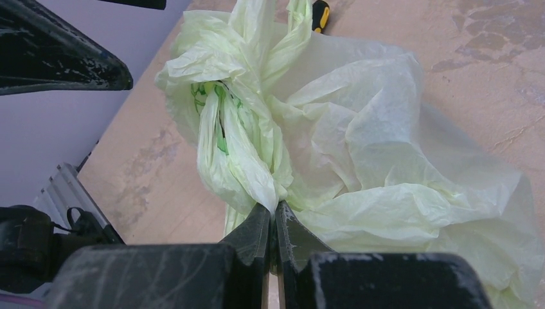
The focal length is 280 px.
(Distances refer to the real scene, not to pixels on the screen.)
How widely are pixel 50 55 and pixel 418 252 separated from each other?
0.570 feet

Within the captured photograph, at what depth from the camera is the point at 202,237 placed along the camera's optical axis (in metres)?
0.343

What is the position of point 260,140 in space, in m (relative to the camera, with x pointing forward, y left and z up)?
(0.151, 0.009, 0.010)

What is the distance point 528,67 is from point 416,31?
11.2cm

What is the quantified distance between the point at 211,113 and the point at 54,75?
6.7cm

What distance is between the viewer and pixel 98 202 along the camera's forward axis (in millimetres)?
487

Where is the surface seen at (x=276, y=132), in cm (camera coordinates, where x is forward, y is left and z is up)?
(15.3, 0.1, 1.4)

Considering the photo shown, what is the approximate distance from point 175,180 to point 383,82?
336 millimetres

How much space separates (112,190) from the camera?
1.569 ft

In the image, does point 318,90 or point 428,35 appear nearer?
point 318,90

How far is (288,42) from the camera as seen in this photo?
18.6 cm

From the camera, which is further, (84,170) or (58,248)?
(84,170)

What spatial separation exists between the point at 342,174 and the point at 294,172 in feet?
0.091

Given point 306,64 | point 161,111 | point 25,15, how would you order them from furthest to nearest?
point 161,111 → point 306,64 → point 25,15

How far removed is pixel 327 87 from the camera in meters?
0.169

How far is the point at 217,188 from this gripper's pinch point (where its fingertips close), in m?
0.031

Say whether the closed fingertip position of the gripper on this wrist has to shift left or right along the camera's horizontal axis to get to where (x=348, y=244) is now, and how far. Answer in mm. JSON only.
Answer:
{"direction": "right", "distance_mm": 35}

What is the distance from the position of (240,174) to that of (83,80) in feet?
0.249

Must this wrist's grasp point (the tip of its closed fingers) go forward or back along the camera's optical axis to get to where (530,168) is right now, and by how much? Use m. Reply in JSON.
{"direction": "forward", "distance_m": 0.064}

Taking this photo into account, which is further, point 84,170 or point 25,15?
point 84,170

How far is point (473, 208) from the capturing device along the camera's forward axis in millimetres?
126

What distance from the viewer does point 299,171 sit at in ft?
0.544

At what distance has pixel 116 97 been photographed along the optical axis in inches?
24.48

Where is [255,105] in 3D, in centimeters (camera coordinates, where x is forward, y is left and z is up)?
(14.8, 1.2, 2.8)

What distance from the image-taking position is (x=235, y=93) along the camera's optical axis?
14.7 cm

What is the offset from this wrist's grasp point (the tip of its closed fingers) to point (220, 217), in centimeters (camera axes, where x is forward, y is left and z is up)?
(19.2, 6.8, -4.6)

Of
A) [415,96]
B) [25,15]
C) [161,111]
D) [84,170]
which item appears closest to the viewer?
[25,15]
